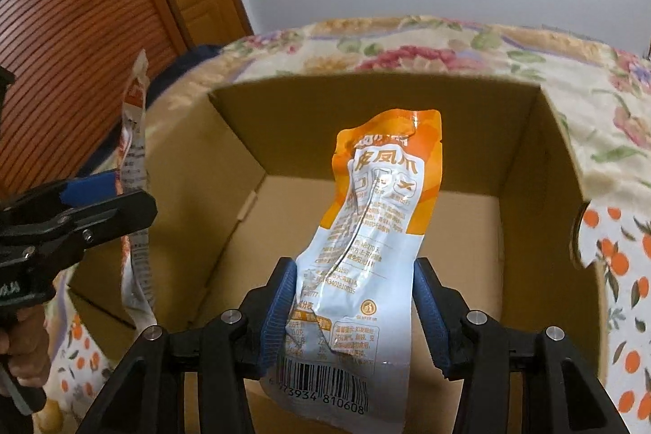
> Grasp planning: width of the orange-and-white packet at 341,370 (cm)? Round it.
5
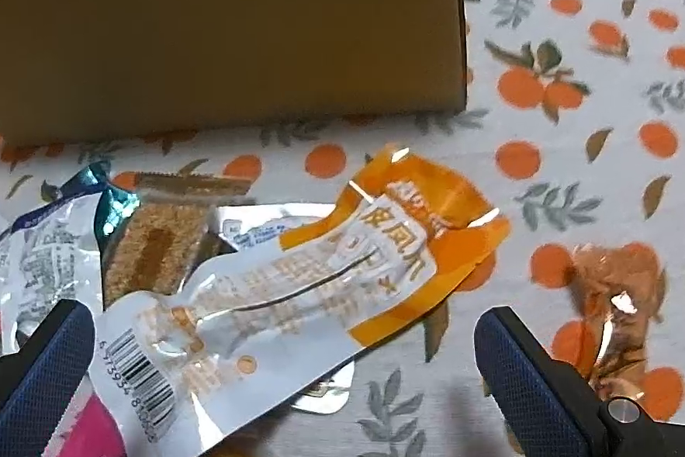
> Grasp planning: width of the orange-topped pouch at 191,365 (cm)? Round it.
5
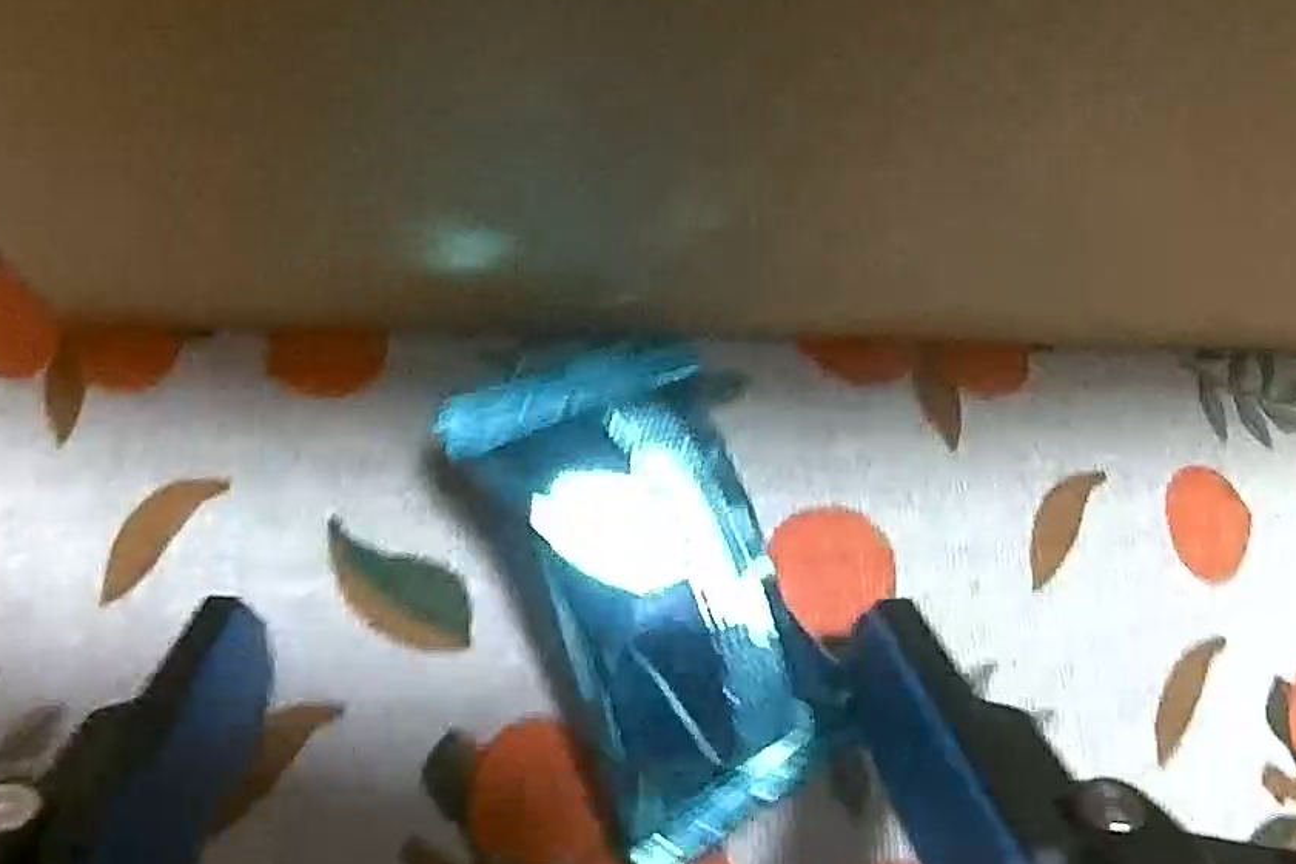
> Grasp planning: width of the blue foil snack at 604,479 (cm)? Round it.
3
